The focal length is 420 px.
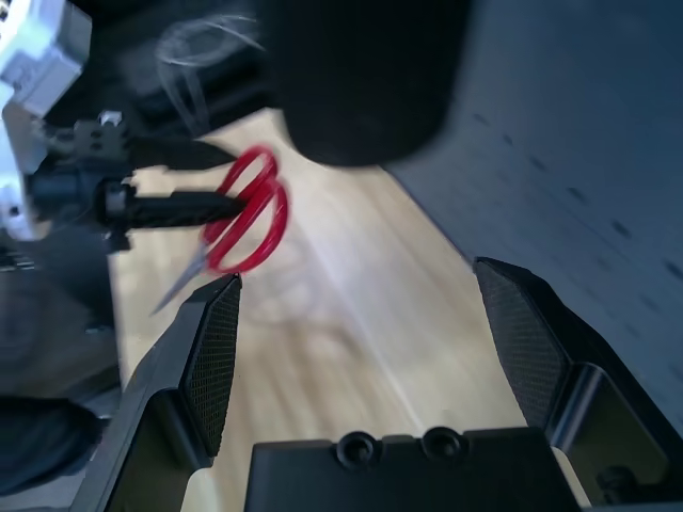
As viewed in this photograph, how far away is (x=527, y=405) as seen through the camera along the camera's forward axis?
3.85 inches

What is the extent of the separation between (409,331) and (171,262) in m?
0.245

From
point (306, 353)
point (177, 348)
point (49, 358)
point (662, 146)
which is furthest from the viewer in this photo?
point (49, 358)

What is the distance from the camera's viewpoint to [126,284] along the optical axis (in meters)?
0.411

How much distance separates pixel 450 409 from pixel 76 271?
3.006 ft

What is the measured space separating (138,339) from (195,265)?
0.280 feet

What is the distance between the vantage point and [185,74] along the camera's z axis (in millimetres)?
831

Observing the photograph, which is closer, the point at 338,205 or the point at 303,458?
the point at 303,458

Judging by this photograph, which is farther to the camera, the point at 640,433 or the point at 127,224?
the point at 127,224

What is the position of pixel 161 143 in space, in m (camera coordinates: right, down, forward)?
(-0.112, -0.072, 0.269)

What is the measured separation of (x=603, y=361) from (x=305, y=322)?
276 millimetres

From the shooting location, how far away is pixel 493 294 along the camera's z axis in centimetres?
12.0

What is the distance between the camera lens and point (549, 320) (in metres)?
0.090

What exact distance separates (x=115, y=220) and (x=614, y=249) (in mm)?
257

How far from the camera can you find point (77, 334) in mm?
1178

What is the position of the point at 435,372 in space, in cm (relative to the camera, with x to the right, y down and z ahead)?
(7.0, 8.2, 29.4)

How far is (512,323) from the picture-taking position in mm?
106

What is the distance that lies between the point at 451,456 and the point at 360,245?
1.048 ft

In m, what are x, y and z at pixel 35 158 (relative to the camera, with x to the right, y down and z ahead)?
(-0.156, -0.050, 0.216)

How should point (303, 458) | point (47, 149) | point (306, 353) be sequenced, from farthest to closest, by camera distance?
point (306, 353)
point (47, 149)
point (303, 458)

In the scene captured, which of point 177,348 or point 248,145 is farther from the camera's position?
point 248,145

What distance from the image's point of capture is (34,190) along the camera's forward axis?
0.218 meters

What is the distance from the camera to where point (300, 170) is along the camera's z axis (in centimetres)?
46.3
